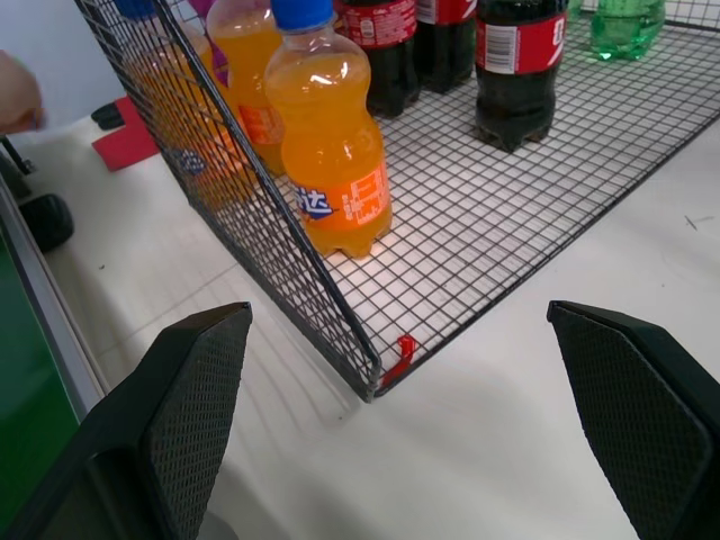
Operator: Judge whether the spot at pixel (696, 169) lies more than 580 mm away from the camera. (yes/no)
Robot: no
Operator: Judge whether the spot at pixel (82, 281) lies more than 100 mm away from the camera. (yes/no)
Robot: yes
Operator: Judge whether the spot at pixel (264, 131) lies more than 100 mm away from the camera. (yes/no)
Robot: yes
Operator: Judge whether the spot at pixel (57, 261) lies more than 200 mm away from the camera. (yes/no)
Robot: yes
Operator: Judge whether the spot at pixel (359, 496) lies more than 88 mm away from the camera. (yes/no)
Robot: yes
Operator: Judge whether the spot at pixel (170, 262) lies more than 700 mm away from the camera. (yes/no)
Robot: no
